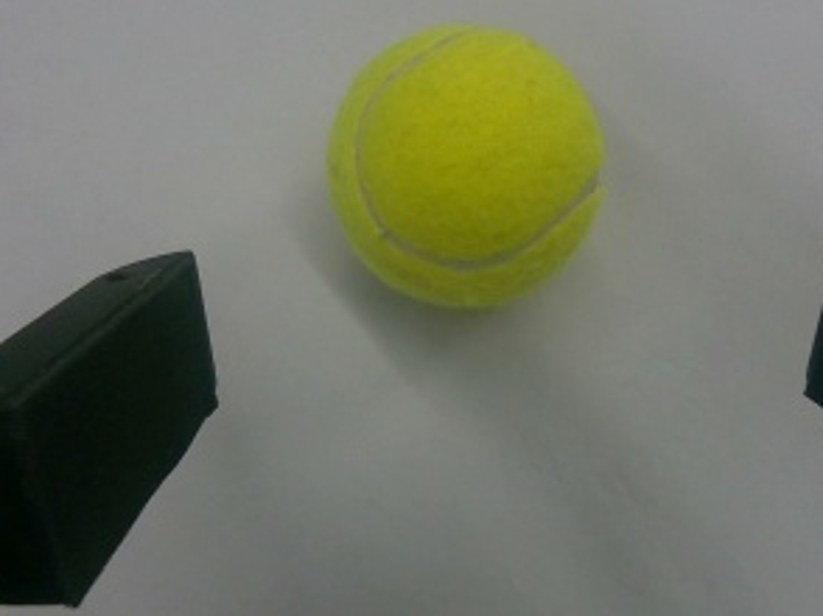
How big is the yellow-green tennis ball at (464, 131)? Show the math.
Physical span ≈ 6.1 cm
Edges: (464, 26), (464, 306)
Span in pixels = 306 - 26 = 280 px
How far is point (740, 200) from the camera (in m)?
0.19
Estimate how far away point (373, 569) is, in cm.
15.2
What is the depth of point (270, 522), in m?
0.15
